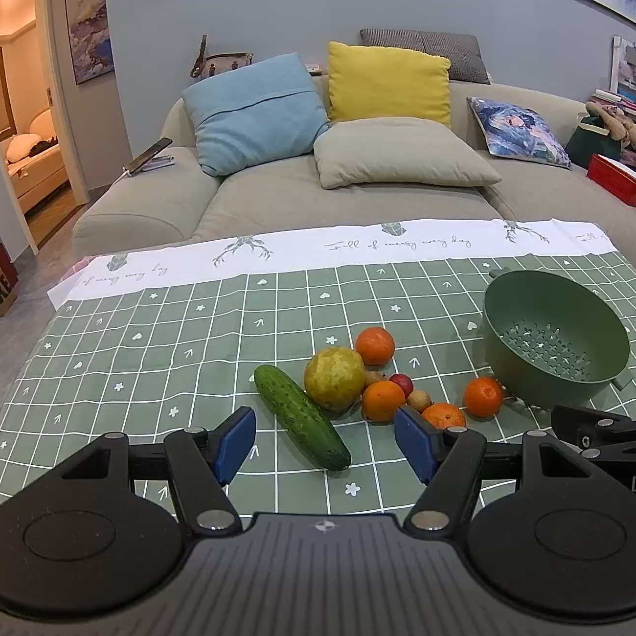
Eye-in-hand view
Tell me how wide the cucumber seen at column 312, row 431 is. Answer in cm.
3.8 cm.
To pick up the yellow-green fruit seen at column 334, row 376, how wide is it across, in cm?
6.6 cm.
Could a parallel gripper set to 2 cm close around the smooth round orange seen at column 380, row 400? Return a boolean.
False
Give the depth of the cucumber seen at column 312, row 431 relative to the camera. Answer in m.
0.331 m.
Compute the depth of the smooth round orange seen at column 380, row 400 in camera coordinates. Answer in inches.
13.9 in.
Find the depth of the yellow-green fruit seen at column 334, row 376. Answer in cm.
35.4 cm.
